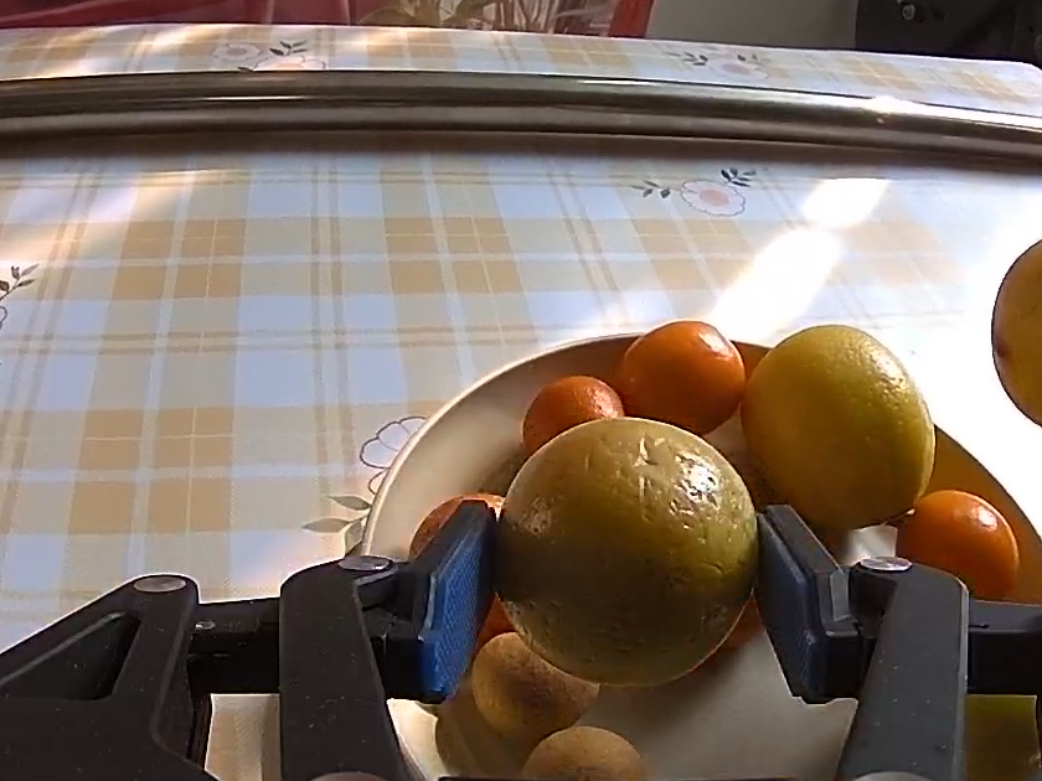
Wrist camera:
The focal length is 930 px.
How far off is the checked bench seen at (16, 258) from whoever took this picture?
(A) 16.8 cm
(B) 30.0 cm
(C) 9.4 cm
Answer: B
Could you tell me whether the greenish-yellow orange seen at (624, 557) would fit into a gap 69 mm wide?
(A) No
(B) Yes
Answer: B
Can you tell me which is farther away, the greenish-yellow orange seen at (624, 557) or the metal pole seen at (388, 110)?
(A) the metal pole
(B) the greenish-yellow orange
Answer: A
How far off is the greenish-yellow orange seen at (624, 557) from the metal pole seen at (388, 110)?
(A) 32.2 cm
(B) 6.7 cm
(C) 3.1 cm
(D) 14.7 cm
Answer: A
